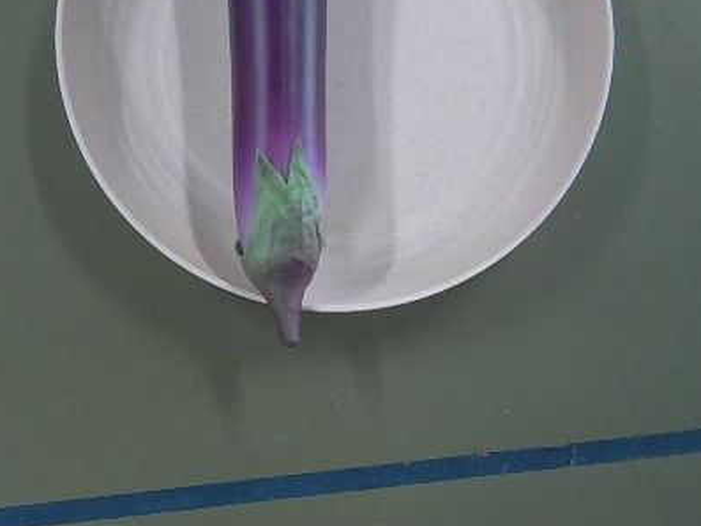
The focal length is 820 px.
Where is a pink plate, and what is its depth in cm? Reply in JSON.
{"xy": [470, 90], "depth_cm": 36.0}
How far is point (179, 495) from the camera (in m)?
0.358
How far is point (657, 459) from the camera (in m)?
0.358
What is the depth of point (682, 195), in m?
0.362
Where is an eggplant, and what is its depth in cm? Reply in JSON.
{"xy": [274, 53], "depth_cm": 32.5}
